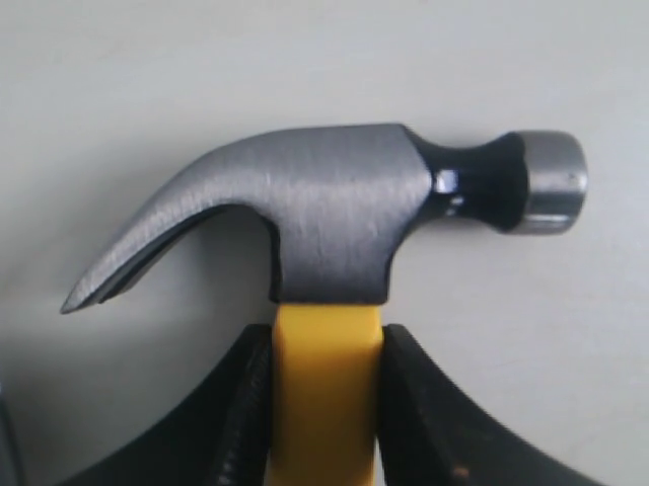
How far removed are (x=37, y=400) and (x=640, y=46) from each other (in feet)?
0.590

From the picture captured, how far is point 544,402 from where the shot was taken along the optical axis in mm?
129

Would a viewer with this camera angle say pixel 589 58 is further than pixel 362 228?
Yes

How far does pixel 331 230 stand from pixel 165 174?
0.179 feet

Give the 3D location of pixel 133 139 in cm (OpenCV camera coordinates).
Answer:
(-4.8, -2.1, 12.8)

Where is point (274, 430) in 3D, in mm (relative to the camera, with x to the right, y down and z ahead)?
(-10, 43, 103)

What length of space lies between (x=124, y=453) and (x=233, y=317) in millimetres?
62

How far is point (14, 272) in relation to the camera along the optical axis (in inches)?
5.11

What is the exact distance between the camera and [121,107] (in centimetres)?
12.8

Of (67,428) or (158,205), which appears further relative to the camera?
(67,428)

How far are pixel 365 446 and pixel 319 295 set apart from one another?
33 millimetres

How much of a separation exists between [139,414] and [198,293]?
3.5 cm

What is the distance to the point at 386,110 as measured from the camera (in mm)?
128

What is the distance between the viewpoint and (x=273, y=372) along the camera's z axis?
0.103 meters

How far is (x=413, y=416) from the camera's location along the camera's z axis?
8.3cm

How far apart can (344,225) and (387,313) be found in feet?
0.134

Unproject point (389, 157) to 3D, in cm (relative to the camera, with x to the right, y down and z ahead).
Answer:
(1.3, -1.3, 9.5)

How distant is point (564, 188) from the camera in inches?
3.81

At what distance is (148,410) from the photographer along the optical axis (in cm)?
13.0

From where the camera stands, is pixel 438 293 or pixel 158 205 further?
pixel 438 293

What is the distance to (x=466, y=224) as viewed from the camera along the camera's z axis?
0.129 metres
